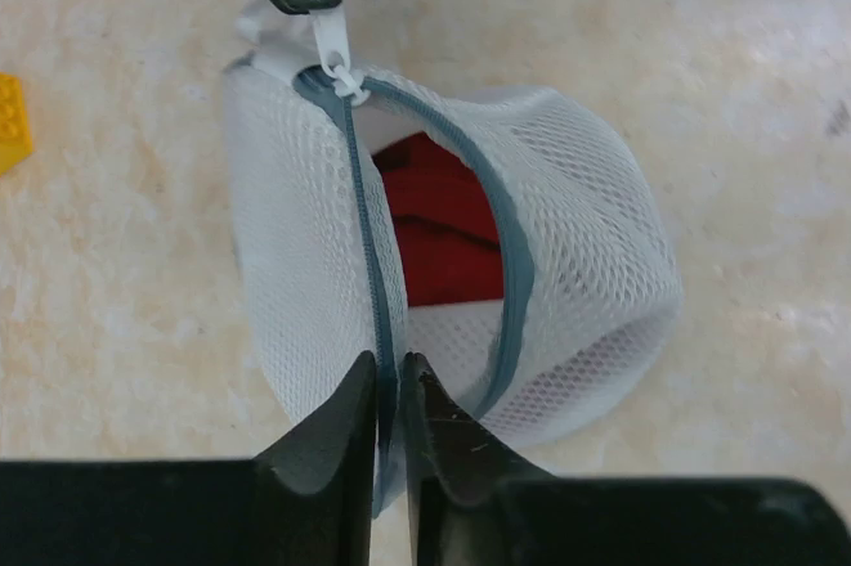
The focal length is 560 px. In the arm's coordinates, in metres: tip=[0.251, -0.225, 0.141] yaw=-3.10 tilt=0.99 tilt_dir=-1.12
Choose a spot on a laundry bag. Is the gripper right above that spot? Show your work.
Laundry bag: at (540, 354)
Going straight down, the gripper lands at: (446, 356)
Error right in the image ~ 0.031 m
Error up in the image ~ 0.003 m
Image right, in the arm's axes = (cos(yaw), sin(yaw)) = (cos(-3.10), sin(-3.10)) = (-0.999, -0.042)
Image up, in the arm's axes = (-sin(yaw), cos(yaw)) = (0.042, -0.999)
Move = error right * image right + error up * image up = 0.031 * (-0.999, -0.042) + 0.003 * (0.042, -0.999) = (-0.031, -0.004) m
New position = tip + move = (0.251, -0.225) + (-0.031, -0.004) = (0.220, -0.229) m
Length of the move = sqrt((-0.031)**2 + (-0.004)**2) = 0.031 m
Lined up (within 0.02 m)? 0.031 >= 0.02, so no
